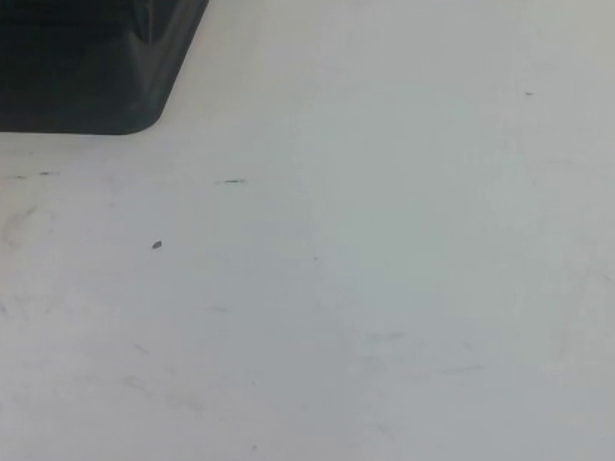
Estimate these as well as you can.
Query: depth of pixel (225, 356)
Result: Approximately 11.8 inches
Query: Let me know the depth of pixel (8, 74).
Result: Approximately 15.4 inches
Query: Please compute the straight-line distance between pixel (225, 460) and pixel (575, 6).
Result: Approximately 13.0 inches
